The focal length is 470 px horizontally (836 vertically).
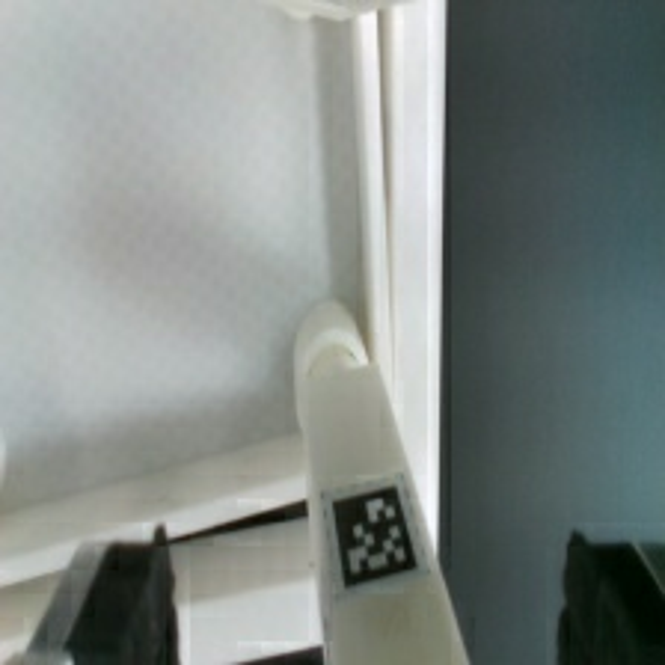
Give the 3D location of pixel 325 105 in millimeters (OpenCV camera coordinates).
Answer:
(-5, -54, 202)

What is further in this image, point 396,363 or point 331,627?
point 396,363

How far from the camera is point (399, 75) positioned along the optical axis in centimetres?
17.8

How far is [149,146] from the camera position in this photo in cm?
19.7

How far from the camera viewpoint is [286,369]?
0.222 metres

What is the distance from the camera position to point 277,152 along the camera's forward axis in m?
0.204

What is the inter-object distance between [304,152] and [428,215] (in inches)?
2.21

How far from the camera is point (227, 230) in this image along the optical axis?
0.207 m

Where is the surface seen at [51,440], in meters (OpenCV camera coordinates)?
(-0.129, 0.029, 0.213)

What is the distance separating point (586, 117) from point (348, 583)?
0.588 feet

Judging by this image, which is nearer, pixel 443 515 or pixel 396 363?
pixel 396 363

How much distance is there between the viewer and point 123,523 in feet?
0.658

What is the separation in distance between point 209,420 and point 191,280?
0.126 ft

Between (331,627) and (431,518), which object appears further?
(431,518)

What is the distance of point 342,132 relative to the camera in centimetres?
20.5

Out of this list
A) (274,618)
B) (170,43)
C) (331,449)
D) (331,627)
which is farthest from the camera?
(274,618)

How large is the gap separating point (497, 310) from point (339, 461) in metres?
0.120

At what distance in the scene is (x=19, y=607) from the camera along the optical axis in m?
0.208

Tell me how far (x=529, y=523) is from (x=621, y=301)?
8.3 cm

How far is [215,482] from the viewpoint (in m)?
0.210

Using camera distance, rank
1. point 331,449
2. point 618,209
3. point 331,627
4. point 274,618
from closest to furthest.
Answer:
point 331,627
point 331,449
point 274,618
point 618,209

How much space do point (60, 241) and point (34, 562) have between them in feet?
0.251

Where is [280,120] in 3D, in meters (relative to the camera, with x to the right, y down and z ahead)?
(-0.024, -0.050, 0.201)
